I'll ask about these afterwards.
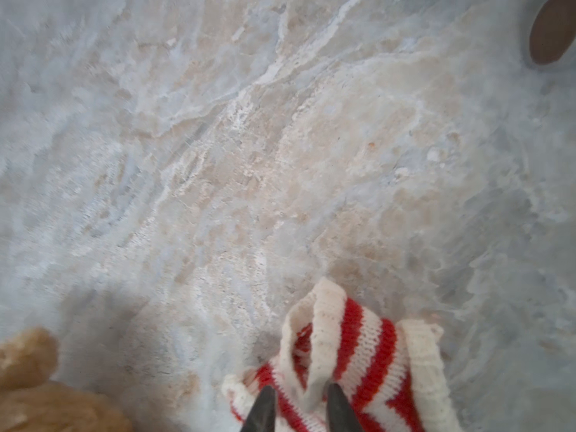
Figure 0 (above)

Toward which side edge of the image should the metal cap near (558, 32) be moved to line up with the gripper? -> left
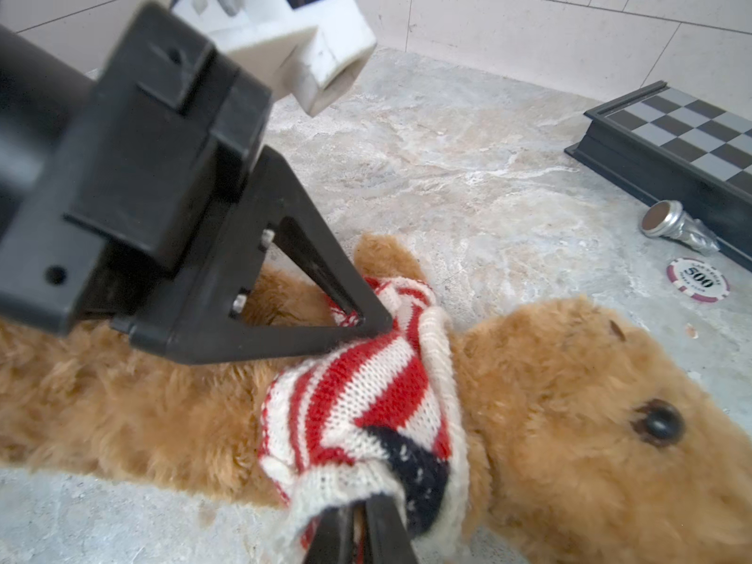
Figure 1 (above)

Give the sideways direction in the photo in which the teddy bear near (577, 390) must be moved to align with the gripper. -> left
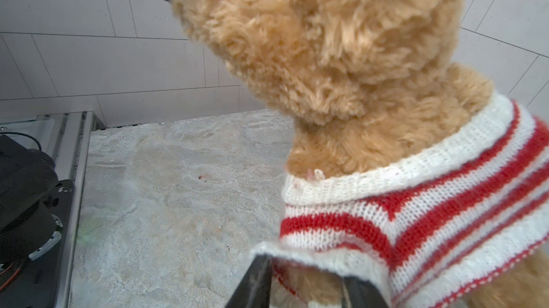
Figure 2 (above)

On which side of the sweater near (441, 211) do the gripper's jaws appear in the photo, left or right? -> left
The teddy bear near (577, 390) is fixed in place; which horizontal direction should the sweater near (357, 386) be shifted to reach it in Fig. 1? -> right
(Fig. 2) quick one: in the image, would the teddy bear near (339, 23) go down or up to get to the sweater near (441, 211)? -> down
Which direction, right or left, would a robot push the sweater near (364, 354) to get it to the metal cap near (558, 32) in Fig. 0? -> right
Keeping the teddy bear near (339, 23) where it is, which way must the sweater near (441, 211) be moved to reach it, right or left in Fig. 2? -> left
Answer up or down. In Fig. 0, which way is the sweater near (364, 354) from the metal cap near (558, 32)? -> down
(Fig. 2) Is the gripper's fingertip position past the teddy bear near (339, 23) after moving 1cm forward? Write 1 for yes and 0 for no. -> 0
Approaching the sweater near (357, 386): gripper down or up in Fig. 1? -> up
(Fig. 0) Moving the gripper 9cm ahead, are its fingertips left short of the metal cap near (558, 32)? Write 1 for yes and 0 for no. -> 0
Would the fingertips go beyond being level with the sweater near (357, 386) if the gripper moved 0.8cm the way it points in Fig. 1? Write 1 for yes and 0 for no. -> 0
